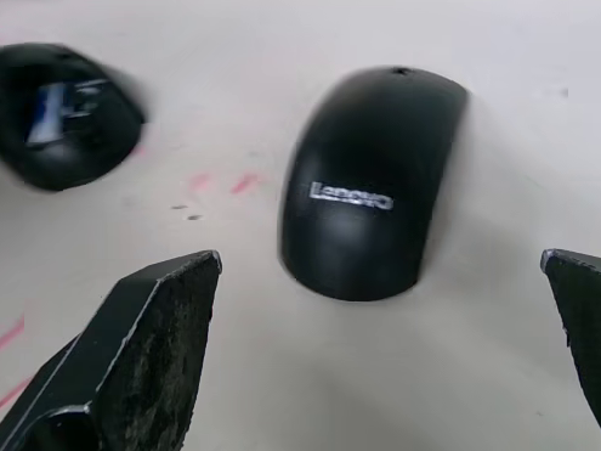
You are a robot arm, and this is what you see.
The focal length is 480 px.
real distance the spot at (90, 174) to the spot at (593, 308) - 7.6 inches.
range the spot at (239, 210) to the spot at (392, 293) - 2.7 inches.
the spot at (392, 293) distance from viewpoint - 6.0 inches.
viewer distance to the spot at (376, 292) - 6.0 inches.
